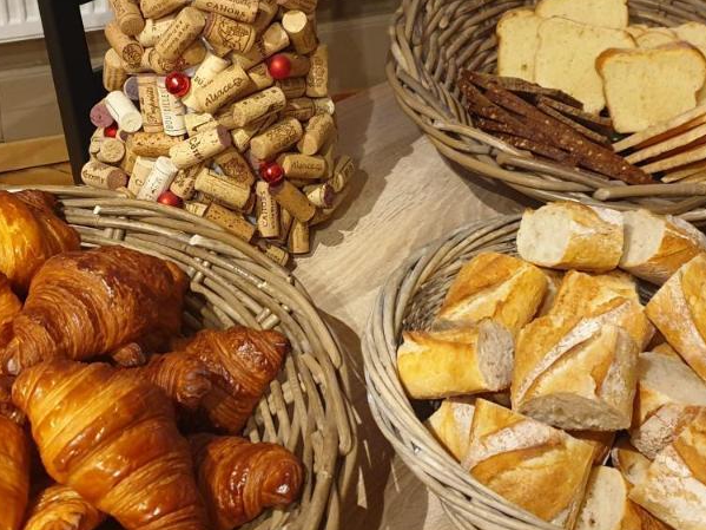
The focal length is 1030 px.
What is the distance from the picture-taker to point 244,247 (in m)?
1.00

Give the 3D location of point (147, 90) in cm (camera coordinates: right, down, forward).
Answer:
(-23, -19, 111)

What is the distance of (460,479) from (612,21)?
2.95ft

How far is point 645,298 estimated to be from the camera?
106 cm

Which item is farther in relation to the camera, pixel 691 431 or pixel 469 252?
pixel 469 252

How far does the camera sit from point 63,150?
8.27 feet

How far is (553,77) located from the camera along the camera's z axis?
140 cm

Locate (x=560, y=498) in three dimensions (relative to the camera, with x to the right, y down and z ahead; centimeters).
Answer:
(16, 18, 81)

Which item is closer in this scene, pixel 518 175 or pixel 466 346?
pixel 466 346

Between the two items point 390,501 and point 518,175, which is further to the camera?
point 518,175

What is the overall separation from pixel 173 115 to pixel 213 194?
10 centimetres

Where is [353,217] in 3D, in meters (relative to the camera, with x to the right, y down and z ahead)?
(0.00, -0.06, 1.23)

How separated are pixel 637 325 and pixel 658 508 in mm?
159

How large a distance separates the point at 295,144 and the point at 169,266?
27 centimetres

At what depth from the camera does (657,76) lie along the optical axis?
1340 millimetres

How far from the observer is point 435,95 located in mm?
1224

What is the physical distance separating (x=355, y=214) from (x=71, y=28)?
18.0 inches

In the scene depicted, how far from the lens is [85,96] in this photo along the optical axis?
1387mm

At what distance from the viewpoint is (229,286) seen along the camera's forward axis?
3.30 feet

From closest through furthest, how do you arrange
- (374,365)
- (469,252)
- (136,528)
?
(136,528) < (374,365) < (469,252)

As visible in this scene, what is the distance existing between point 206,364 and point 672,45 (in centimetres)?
80

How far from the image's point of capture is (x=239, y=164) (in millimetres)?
1108

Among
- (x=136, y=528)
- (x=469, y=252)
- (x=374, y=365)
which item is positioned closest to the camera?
(x=136, y=528)
